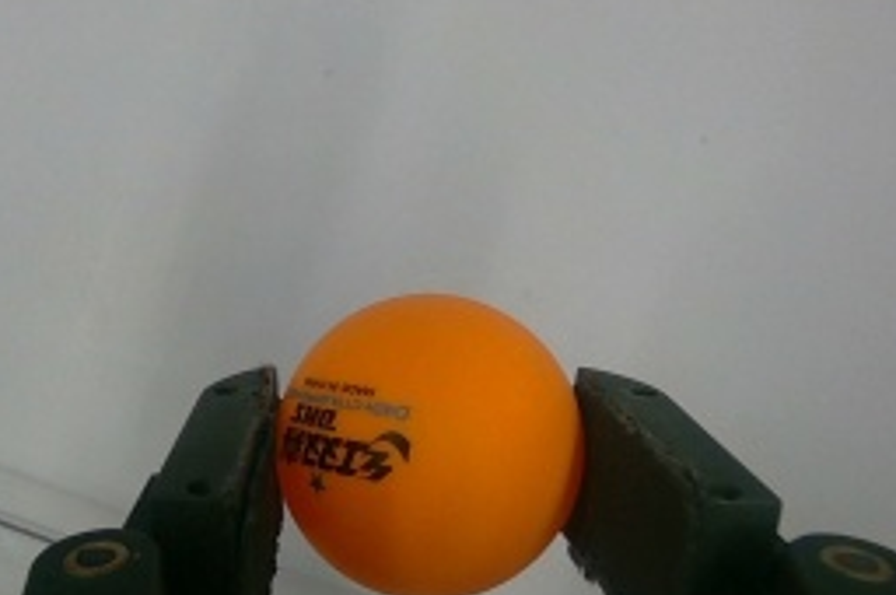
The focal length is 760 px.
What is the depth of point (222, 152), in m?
0.271
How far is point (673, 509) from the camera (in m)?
0.070
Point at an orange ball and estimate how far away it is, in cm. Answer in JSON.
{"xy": [428, 425], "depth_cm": 7.5}
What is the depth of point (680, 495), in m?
0.069
